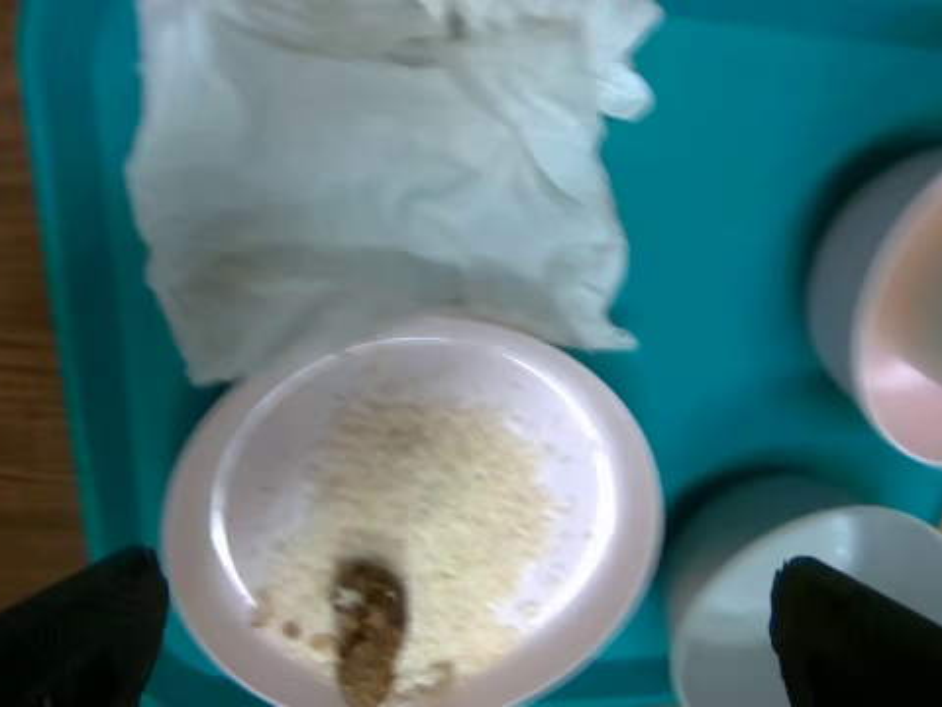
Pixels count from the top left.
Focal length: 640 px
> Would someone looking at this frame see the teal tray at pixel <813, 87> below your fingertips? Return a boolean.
False.
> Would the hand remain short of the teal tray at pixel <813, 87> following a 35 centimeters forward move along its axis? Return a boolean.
False
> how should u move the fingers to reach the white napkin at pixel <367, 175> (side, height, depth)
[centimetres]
Left by 3 centimeters, up by 4 centimeters and forward by 13 centimeters.
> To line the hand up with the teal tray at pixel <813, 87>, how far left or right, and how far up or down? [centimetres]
Right by 12 centimeters and up by 6 centimeters.
